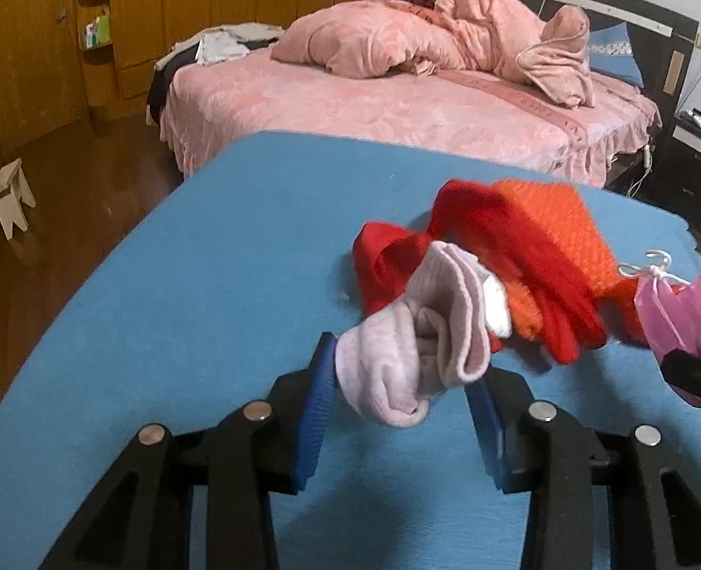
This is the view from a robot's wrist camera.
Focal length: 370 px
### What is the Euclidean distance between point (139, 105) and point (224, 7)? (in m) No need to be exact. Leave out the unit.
1.01

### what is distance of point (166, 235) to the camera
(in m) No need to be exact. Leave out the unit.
0.30

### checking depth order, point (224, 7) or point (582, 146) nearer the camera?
point (582, 146)

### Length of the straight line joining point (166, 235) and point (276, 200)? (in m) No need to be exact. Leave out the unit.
0.11

